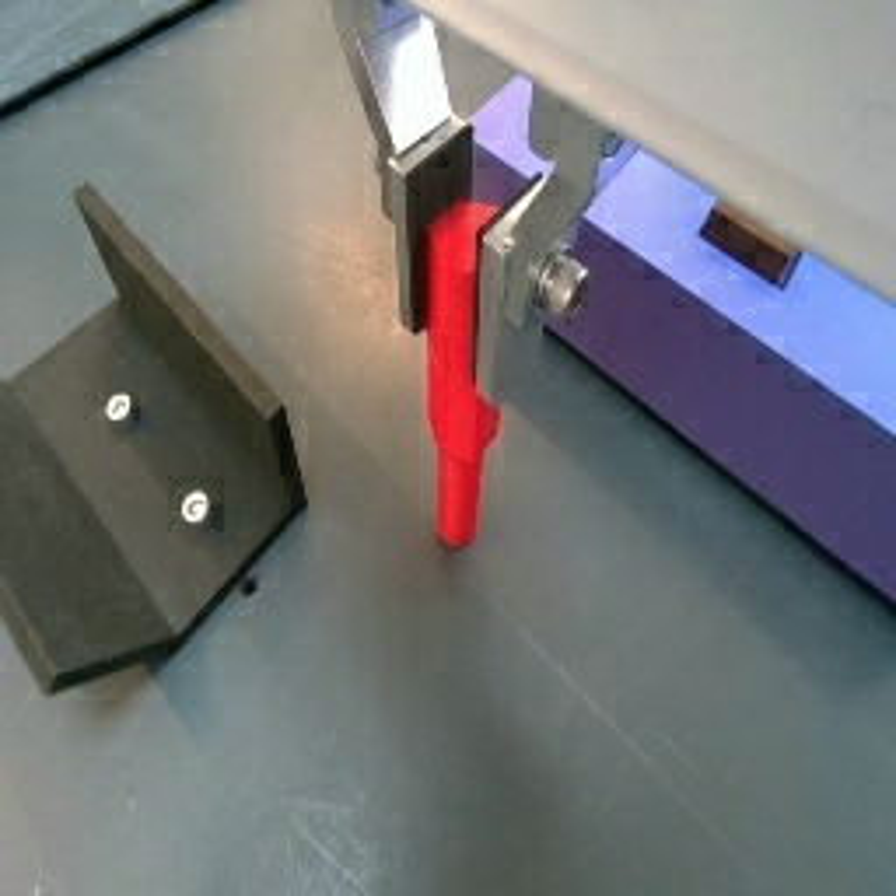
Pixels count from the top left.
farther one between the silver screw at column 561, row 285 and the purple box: the purple box
